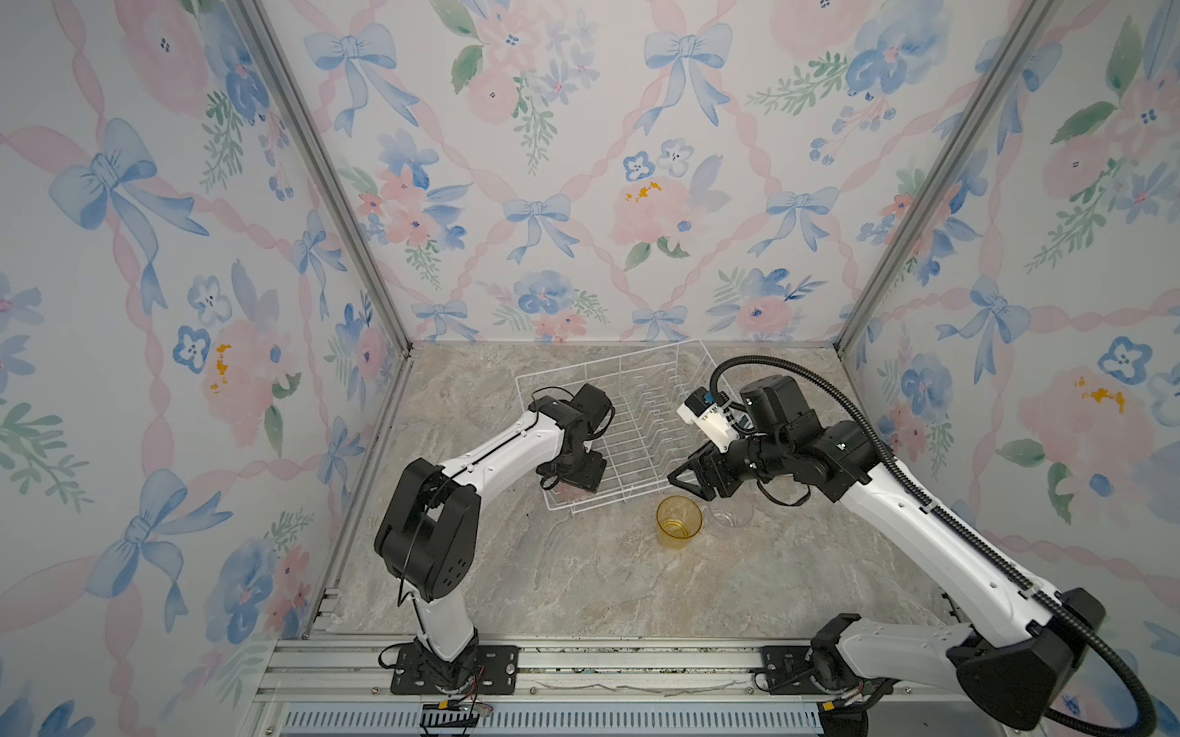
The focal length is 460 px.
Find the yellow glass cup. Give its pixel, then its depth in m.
(678, 519), 0.912 m
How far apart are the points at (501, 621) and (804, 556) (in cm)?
57.7
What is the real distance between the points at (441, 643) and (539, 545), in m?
0.305
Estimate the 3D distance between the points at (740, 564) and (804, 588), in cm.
11.7
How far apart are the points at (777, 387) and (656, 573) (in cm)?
47.4
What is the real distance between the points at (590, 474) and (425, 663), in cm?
38.0
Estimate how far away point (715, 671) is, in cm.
76.9
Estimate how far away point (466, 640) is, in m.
0.643
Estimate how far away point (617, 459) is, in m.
1.006
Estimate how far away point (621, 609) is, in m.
0.818
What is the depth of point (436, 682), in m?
0.690
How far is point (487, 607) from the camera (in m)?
0.820
